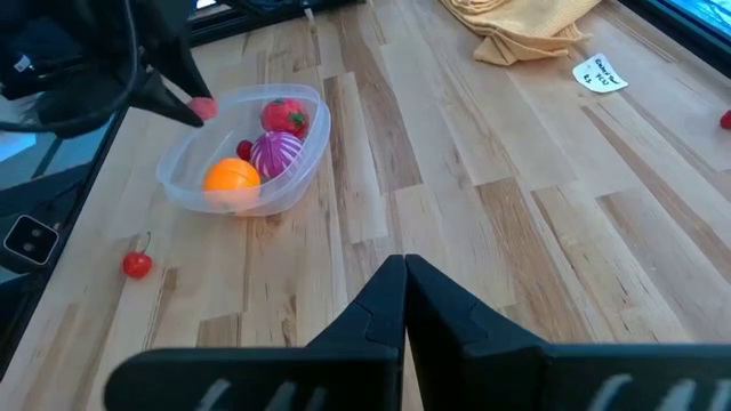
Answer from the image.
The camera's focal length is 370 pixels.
Q: How big is the gap between the gripper tips and the small cherry located at (138, 262)?
A: 34.2 cm.
Q: Which direction, left or right, aligns the end effector with the red fruit located at (286, 118)?
A: Left.
Q: The orange ball - right of the hand or not? (Y/N)
A: N.
Q: Going 20 cm along the direction the fingers point: short of the red fruit located at (286, 118) still? (Y/N)
A: Y.
Q: The small white label located at (595, 73) - right of the hand or not? (Y/N)
A: Y.
Q: How far does the arm still need to advance before the fingertips are even with the small white label located at (595, 73)?
A: 34.5 cm.
